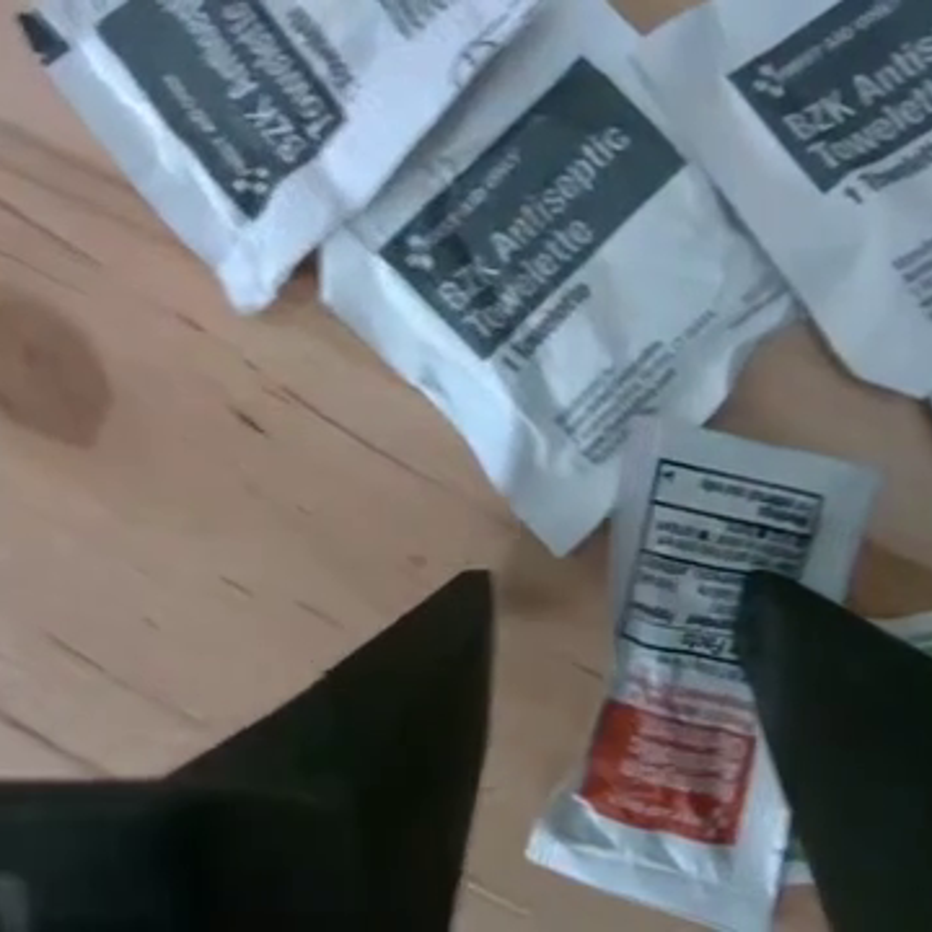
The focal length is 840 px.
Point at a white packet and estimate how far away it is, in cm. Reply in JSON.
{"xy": [547, 275], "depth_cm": 8.0}
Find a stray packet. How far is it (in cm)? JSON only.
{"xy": [260, 104], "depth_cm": 8.1}
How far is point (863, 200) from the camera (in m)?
0.08
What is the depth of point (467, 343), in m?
0.08
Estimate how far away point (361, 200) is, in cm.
8.1
